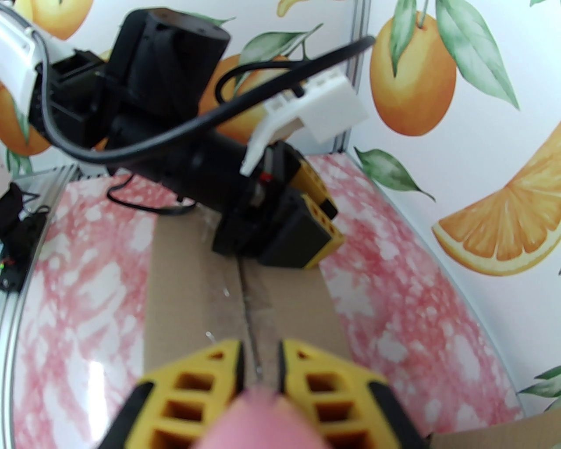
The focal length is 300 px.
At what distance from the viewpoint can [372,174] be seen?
0.680 metres

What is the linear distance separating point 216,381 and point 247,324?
11.8 centimetres

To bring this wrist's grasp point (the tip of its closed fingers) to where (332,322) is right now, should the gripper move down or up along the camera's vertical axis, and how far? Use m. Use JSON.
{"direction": "down", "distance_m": 0.028}

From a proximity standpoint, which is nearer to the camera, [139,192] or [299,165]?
[299,165]

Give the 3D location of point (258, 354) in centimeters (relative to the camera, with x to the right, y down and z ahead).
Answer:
(-0.2, 8.8, 16.4)

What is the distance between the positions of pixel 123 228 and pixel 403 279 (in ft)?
1.588

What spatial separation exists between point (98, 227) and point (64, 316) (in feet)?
0.636

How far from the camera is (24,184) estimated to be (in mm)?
569

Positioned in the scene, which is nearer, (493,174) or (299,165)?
(299,165)

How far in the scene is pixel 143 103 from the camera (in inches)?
6.25

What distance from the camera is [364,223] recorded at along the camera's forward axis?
52.3cm

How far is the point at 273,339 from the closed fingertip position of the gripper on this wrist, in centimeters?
9.0

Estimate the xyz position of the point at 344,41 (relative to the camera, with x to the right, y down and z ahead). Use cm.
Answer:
(20.6, -42.5, 62.0)

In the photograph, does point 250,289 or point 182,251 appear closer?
point 250,289

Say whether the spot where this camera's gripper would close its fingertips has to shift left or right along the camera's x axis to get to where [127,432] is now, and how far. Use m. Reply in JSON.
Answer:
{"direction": "left", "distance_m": 0.030}

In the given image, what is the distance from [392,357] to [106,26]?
2.636 ft

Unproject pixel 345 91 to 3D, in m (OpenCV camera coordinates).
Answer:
(0.050, -0.073, 0.163)

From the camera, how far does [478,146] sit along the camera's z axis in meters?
0.357

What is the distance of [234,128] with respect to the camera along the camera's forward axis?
708 millimetres

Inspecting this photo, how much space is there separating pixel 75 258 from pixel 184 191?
34.3 centimetres

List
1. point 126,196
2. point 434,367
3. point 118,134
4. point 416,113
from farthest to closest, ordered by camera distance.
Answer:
point 126,196 → point 416,113 → point 434,367 → point 118,134

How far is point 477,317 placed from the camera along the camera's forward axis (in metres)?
0.353

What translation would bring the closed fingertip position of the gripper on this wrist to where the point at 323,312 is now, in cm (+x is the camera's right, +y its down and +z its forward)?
(4.1, 2.3, 10.5)

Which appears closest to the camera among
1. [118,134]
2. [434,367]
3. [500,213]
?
[118,134]

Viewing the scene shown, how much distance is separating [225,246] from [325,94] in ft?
0.413

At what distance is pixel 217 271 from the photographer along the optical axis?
213 millimetres

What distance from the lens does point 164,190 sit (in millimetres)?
570
